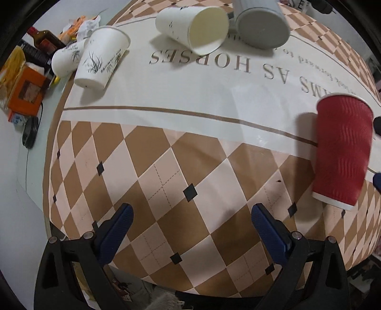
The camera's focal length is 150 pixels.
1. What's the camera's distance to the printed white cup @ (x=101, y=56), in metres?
Roughly 0.128 m.
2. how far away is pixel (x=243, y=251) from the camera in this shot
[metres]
Pixel (x=243, y=251) sits about 0.132 m away.
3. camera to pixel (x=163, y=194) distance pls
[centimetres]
14.8 cm.
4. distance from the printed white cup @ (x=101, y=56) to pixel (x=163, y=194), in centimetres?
Straight line: 19.4 cm.
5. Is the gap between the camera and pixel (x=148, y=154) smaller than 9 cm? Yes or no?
no
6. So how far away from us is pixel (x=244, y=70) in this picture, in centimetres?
I'd say 15.0 cm.
